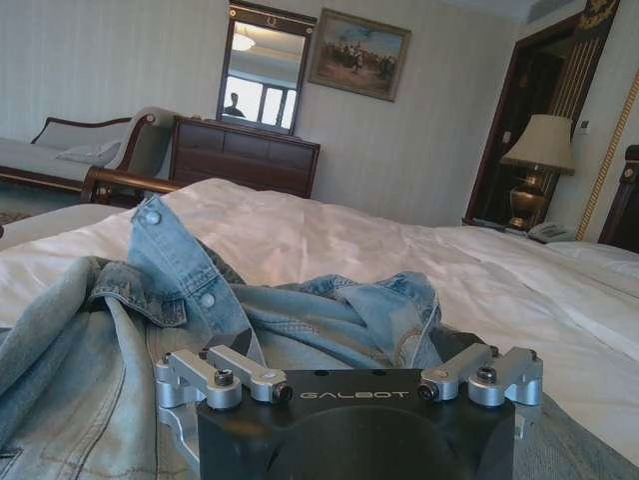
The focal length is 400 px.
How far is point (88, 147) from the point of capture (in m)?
3.000

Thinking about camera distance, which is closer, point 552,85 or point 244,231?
point 244,231

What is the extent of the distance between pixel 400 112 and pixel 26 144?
126.44 inches

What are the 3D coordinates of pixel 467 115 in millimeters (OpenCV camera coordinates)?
(1366, -1209, 3684)

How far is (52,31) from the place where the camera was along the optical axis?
3.272 m

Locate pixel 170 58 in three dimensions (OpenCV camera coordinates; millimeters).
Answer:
(-1314, -1606, 3382)

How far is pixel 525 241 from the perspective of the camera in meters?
1.499

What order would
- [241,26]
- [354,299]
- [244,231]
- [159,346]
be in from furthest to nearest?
[241,26]
[244,231]
[354,299]
[159,346]

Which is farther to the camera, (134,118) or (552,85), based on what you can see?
(552,85)

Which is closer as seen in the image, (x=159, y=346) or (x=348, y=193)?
(x=159, y=346)

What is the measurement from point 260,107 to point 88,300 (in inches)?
133.04

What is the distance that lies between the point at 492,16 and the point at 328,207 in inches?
118.66

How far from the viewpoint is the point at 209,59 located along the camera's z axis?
340.5cm

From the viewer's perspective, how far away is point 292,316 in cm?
56.3

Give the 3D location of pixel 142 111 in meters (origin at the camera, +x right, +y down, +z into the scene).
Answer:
(-1.300, -0.959, 2.827)

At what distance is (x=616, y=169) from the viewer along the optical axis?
2.171 metres

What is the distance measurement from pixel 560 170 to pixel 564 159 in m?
0.074

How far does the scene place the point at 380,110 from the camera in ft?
11.871

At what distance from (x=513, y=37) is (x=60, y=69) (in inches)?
157.62

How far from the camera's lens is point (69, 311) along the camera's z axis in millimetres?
349

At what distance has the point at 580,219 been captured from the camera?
7.772 feet

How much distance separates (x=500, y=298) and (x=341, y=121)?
302.7 cm

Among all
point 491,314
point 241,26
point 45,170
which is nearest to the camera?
point 491,314
